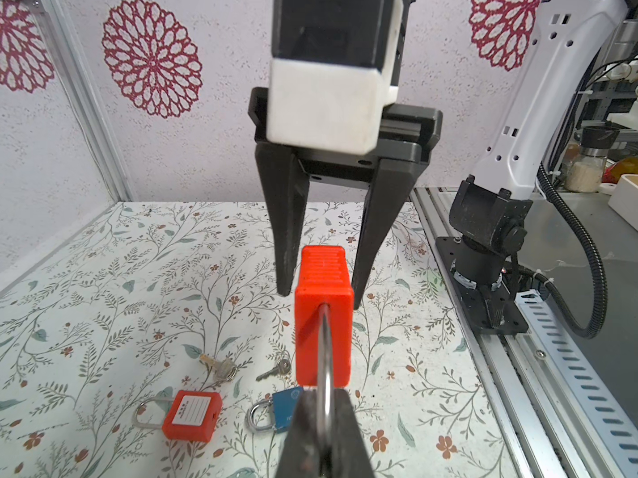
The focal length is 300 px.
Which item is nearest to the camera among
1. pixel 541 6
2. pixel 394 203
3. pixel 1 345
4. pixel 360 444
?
pixel 360 444

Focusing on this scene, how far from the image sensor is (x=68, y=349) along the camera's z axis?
400mm

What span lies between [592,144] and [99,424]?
96.4cm

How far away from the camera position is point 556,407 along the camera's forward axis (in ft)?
1.024

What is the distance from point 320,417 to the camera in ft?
0.249

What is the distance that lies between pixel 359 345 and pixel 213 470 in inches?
7.67

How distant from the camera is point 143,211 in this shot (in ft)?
2.259

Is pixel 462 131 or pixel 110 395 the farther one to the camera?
pixel 462 131

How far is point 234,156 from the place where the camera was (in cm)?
72.7

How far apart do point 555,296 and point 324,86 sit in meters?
0.485

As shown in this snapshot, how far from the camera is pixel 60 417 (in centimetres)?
33.0

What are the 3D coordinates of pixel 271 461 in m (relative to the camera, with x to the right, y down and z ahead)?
(-0.044, 0.197, 0.287)

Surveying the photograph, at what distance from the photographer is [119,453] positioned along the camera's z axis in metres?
0.299

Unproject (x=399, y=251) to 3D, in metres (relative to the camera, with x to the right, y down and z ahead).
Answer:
(0.144, 0.021, 0.538)

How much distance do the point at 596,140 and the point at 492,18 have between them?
13.47 inches

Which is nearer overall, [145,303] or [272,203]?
[272,203]

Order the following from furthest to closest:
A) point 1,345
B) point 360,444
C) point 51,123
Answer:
point 51,123
point 1,345
point 360,444

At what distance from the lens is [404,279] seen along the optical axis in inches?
18.84

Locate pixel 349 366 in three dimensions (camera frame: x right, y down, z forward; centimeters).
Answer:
(1.1, 4.4, 11.2)

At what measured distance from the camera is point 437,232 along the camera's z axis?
1.903 feet

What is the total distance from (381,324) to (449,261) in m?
0.173

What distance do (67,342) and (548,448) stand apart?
571mm
